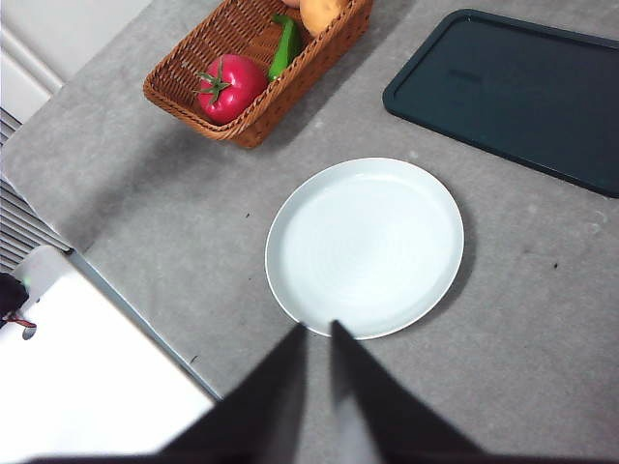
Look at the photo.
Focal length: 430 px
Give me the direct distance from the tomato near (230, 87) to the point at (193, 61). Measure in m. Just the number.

0.127

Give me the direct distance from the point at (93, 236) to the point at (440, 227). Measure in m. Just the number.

0.411

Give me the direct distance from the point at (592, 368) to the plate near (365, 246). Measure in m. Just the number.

0.198

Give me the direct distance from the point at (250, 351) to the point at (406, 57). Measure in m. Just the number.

0.372

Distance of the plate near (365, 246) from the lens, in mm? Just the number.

408

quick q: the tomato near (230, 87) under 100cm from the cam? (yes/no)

Yes

